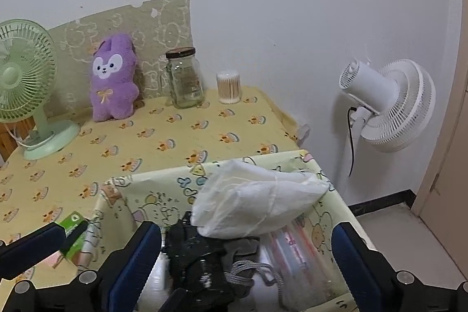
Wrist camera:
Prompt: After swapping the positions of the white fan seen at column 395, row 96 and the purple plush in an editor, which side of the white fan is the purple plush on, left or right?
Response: right

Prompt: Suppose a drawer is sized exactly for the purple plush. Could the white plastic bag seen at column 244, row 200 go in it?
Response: yes

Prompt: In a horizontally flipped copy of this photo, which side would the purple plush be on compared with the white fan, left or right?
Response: right

